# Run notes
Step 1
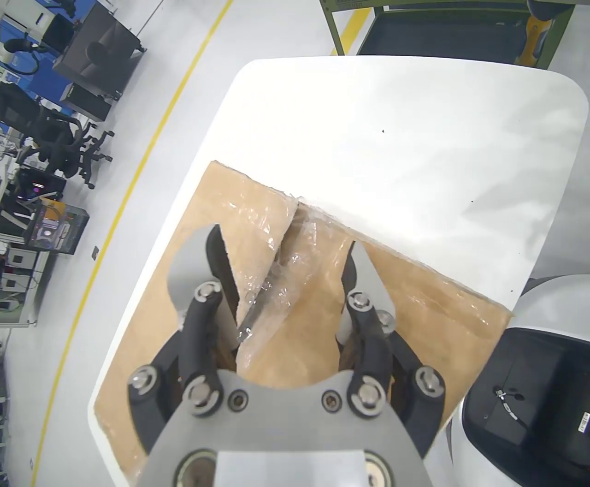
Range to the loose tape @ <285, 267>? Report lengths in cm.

14.9

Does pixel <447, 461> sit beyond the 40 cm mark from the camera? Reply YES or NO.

YES

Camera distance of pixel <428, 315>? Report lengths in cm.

10.1

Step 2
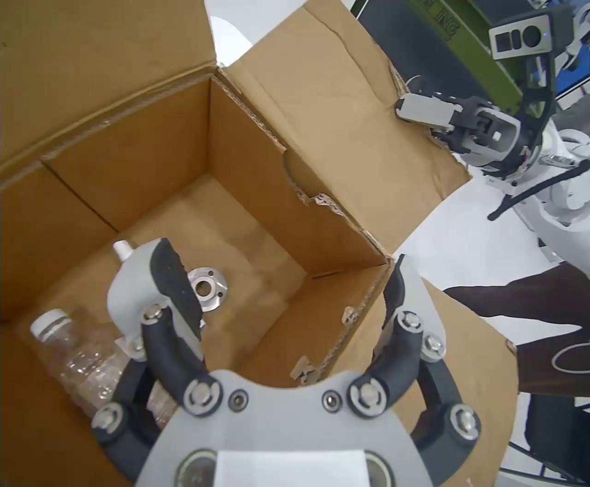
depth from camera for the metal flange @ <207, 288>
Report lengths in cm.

27.7

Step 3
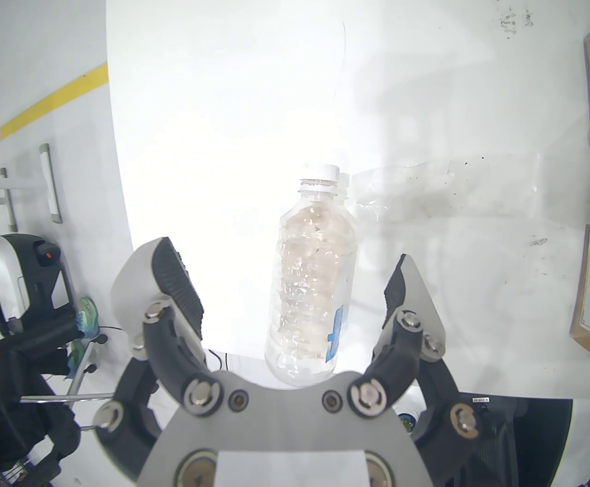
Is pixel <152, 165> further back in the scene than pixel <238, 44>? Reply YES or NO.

YES

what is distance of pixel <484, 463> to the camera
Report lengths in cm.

49.3

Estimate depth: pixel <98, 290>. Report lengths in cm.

131.0

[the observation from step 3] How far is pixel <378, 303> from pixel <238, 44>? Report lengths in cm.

27.7

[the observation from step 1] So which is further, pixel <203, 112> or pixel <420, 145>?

pixel <203, 112>

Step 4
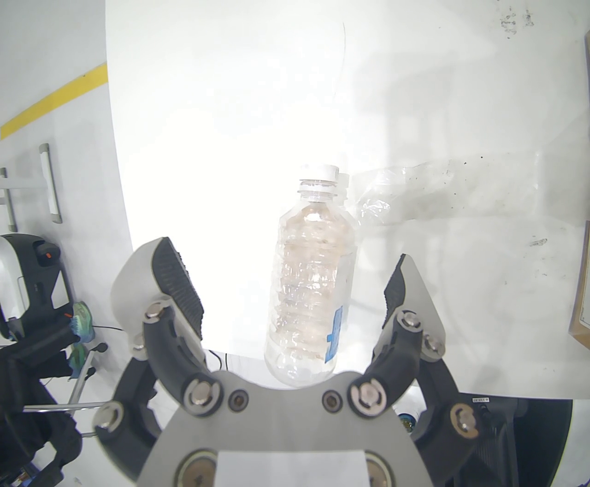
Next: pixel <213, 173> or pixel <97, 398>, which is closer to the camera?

pixel <213, 173>

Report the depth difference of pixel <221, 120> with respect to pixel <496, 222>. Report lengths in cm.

5.1

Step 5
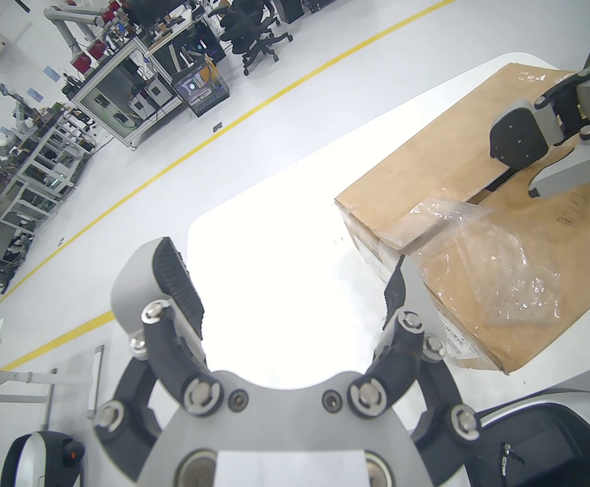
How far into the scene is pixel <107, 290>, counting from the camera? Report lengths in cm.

181.1

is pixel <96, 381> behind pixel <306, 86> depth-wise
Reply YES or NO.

NO

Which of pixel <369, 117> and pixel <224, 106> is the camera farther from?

pixel <224, 106>

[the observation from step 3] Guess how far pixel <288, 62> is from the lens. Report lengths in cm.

18.8

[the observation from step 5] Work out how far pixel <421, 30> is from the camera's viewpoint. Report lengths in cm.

162.5

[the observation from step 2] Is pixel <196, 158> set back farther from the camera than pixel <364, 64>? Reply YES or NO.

YES

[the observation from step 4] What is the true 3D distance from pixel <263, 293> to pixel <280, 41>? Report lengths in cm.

23.9

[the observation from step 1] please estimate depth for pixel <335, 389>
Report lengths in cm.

6.2

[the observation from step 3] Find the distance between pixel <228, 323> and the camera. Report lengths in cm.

26.5

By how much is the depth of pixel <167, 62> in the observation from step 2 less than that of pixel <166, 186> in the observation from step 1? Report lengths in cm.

153.5

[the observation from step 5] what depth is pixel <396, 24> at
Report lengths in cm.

179.7

